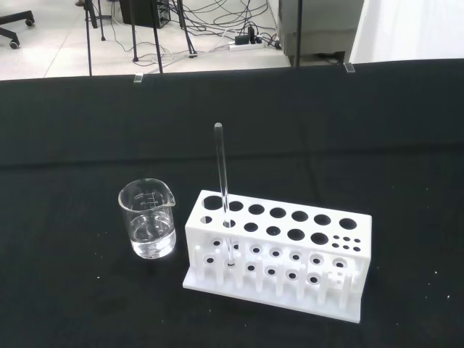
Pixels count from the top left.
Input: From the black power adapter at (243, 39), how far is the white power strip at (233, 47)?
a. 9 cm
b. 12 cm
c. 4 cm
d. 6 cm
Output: a.
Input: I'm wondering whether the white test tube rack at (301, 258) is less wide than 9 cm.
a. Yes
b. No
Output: b.
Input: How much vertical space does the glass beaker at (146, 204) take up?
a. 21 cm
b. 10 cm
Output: b.
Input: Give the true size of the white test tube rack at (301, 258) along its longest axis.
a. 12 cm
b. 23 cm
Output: b.
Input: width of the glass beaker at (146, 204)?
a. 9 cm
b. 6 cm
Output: b.
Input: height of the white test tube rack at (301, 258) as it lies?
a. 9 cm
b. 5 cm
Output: a.
